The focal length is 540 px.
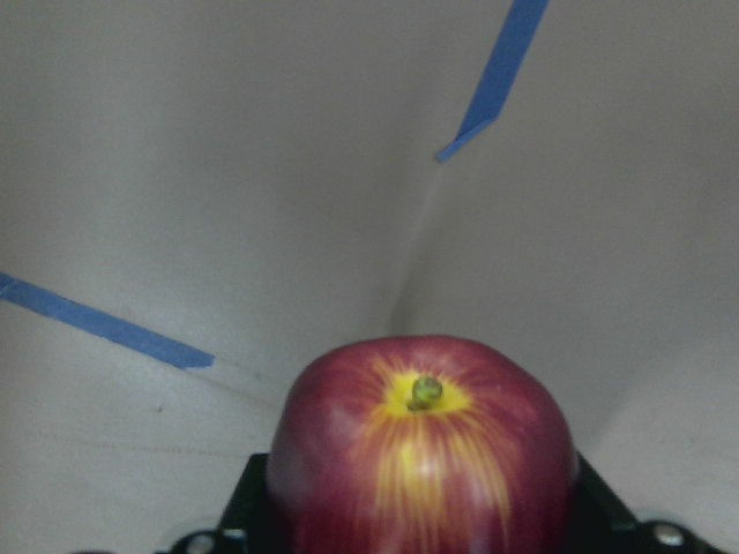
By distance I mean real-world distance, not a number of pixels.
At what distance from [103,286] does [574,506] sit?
169mm

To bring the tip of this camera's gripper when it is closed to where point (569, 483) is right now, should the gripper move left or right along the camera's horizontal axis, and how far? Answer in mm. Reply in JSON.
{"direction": "right", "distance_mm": 36}

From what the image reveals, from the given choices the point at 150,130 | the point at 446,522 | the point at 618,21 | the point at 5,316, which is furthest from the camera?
the point at 5,316

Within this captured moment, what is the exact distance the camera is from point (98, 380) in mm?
205

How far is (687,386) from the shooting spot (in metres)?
0.184

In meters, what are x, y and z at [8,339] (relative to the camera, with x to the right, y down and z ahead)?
(-0.139, 0.024, 0.205)

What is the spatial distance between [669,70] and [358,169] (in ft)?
0.326

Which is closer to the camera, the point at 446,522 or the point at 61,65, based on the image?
the point at 446,522

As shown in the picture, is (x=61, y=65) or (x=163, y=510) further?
(x=163, y=510)

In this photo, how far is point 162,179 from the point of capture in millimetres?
185

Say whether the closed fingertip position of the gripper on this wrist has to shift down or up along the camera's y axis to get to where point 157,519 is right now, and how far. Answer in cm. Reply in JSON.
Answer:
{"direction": "down", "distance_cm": 4.1}

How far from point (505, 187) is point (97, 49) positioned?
0.142m

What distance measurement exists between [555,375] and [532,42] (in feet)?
0.360

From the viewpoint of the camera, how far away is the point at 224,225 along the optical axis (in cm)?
18.6

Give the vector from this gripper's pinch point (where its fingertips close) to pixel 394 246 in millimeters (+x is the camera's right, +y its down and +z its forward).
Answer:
(-4, -68, 22)

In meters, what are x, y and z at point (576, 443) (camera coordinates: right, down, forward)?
(0.073, 0.060, 0.191)

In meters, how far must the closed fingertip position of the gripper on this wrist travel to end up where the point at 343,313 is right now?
0.058

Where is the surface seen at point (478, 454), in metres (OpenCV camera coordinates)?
(0.024, 0.040, 0.122)

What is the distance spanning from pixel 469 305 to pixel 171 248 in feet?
0.349

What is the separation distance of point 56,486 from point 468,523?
7.27 inches

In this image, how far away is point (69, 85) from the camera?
18.0 cm

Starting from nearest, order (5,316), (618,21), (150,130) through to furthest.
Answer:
(618,21) < (150,130) < (5,316)

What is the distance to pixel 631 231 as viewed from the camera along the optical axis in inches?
6.84

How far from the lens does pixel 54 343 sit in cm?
20.3

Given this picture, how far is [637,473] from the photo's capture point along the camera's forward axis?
192 millimetres

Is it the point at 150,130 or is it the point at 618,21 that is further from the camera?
the point at 150,130

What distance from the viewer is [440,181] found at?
0.176 metres
